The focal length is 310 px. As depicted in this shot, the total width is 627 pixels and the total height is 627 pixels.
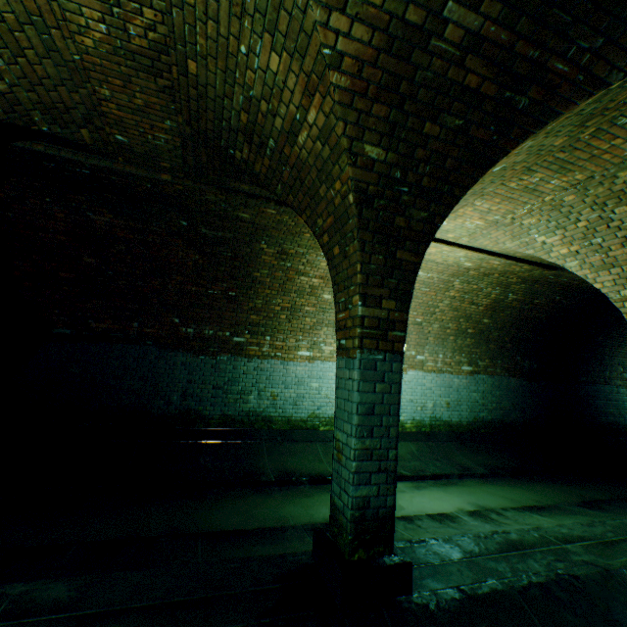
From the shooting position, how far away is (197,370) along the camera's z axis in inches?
272

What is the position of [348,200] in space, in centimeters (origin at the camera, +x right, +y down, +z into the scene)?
(30, -97, 268)

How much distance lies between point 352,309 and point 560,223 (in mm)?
4262

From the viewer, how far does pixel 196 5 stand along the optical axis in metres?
2.37

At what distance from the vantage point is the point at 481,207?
492 cm

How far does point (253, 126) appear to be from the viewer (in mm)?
3199

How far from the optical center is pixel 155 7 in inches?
96.7

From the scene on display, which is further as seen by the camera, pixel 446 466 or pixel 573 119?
pixel 446 466

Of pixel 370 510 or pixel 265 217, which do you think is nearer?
pixel 370 510

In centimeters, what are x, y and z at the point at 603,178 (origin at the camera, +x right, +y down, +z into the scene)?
(370, -172, 399)

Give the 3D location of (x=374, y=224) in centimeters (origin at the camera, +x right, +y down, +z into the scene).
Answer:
(53, -77, 273)

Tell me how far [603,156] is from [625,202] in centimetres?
97

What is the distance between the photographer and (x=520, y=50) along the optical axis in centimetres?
227

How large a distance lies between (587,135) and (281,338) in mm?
6135

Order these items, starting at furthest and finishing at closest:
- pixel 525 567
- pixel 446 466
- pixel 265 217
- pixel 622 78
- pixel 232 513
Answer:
1. pixel 446 466
2. pixel 265 217
3. pixel 232 513
4. pixel 525 567
5. pixel 622 78

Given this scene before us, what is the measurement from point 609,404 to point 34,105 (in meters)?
16.4

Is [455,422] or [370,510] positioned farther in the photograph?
[455,422]

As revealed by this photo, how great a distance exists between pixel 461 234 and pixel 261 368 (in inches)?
201

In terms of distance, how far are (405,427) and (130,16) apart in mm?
8886

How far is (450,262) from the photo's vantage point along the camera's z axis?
7031 mm

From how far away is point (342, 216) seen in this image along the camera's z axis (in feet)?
9.33

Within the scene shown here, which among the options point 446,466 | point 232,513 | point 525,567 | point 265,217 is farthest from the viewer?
point 446,466

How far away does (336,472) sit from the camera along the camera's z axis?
9.28 ft
